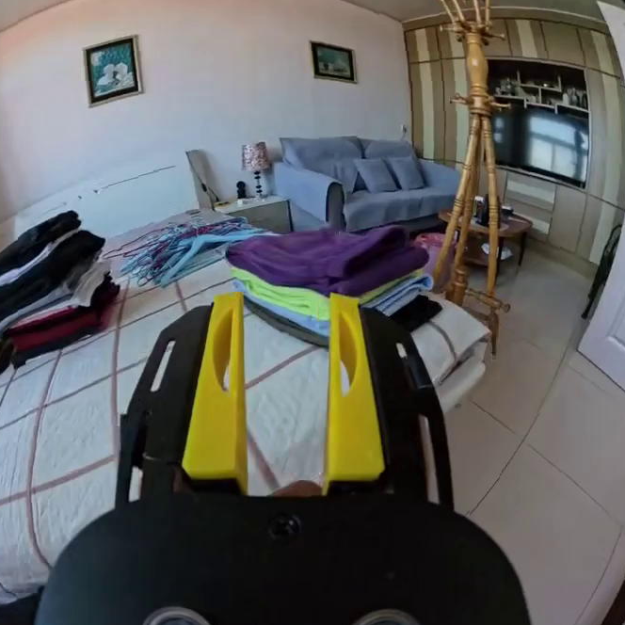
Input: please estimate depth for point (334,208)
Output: 1696 millimeters
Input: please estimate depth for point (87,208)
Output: 1448 millimeters
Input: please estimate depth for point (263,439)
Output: 286 millimeters
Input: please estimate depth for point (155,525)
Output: 37 millimeters
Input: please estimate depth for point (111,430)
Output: 291 millimeters
